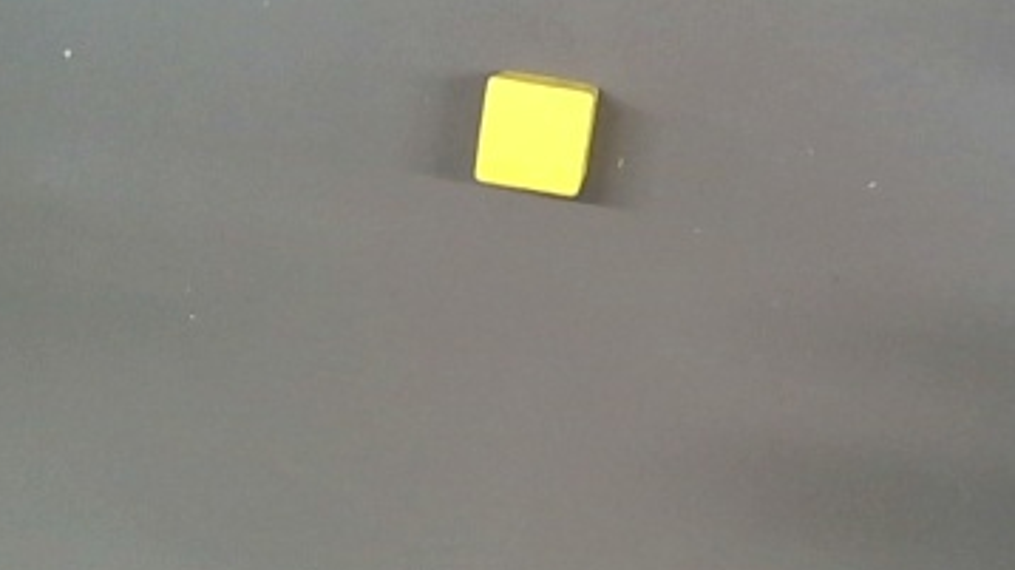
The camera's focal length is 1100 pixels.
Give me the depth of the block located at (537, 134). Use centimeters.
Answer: 51.0 centimeters.
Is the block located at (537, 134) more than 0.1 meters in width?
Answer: Nope.
